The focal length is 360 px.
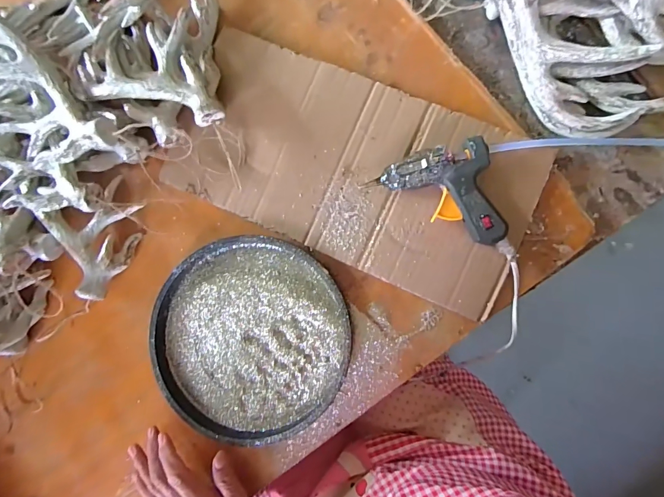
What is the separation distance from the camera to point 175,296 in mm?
441

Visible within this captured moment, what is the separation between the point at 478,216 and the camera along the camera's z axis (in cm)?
37.5

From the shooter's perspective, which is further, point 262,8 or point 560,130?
point 262,8

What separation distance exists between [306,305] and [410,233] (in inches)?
5.73

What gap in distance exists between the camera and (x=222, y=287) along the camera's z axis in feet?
1.419

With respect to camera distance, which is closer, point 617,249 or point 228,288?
point 228,288

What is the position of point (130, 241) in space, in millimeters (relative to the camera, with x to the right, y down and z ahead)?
(-250, -9, 450)

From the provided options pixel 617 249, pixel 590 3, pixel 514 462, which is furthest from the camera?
pixel 617 249

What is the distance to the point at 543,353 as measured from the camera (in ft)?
3.503

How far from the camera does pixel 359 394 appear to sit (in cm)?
41.6

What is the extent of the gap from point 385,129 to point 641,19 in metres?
0.256

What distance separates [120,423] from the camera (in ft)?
1.467

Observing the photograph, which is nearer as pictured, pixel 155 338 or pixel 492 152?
pixel 492 152

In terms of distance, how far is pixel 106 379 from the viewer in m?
0.459

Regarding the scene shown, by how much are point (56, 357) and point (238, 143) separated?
0.362 metres

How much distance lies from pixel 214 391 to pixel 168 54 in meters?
0.390

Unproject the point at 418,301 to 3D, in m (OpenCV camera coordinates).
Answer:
(0.099, 0.061, 0.412)

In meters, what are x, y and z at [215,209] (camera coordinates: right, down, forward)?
(-0.143, -0.048, 0.443)

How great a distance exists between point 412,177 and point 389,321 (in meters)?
0.163

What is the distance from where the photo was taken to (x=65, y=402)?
45.9 centimetres

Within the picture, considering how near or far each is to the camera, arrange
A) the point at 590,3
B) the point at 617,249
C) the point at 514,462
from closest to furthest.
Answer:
1. the point at 590,3
2. the point at 514,462
3. the point at 617,249

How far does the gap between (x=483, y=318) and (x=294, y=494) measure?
0.335 metres

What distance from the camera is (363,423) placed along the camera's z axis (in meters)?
0.521
